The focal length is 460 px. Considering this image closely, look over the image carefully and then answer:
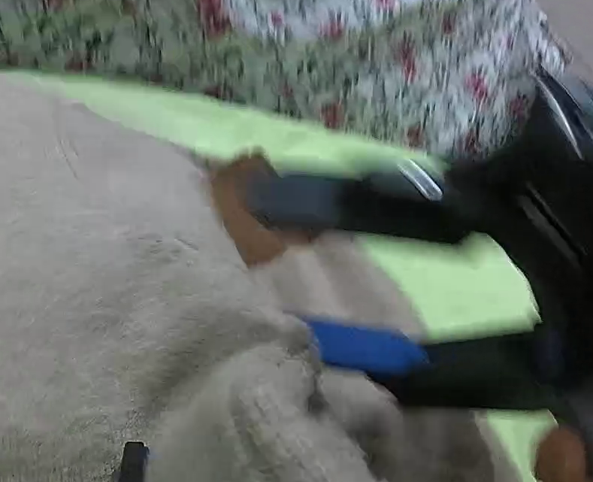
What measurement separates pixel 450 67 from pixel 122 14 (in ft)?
1.428

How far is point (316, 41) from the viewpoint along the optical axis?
47.5 cm

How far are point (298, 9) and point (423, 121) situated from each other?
250 millimetres

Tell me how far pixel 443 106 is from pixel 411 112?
0.065 meters

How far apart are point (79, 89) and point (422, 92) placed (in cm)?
42.8

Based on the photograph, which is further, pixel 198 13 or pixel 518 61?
pixel 518 61

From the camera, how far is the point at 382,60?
535 millimetres

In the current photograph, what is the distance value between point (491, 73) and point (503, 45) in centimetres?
6.0

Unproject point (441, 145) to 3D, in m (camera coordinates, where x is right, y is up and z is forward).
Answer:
(0.217, 0.144, 0.654)

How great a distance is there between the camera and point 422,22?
0.542 meters

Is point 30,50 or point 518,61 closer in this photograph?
point 30,50

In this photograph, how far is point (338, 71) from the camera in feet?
1.673

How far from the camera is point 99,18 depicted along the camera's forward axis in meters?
0.354

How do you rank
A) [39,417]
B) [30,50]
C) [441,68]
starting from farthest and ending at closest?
[441,68], [30,50], [39,417]

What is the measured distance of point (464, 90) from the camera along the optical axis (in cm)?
63.1

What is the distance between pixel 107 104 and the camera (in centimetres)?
35.8

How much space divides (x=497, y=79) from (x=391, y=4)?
0.253 m

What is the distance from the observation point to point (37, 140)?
0.186m

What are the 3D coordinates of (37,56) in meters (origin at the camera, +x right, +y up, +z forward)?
(-0.212, 0.176, 0.343)

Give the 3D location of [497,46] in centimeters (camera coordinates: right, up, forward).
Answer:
(32.8, 30.8, 63.4)

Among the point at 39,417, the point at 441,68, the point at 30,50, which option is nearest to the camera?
the point at 39,417

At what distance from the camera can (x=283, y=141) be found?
45.7cm
